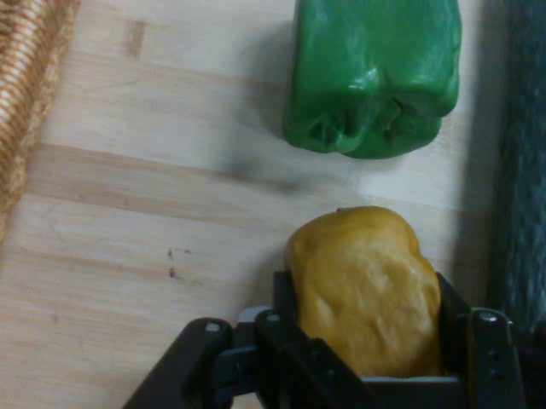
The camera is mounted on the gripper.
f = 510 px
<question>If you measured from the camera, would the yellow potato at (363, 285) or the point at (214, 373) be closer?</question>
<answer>The point at (214, 373), by the look of it.</answer>
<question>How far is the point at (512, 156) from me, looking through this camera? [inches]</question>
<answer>About 8.2 in from the camera.</answer>
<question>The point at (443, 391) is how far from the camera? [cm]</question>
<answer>10.7 cm or so.</answer>
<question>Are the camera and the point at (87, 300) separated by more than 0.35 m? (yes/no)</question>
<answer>No</answer>
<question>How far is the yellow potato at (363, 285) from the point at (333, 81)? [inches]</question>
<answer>Approximately 2.7 in.</answer>
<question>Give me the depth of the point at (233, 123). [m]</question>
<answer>The point at (233, 123) sits about 0.234 m away.</answer>
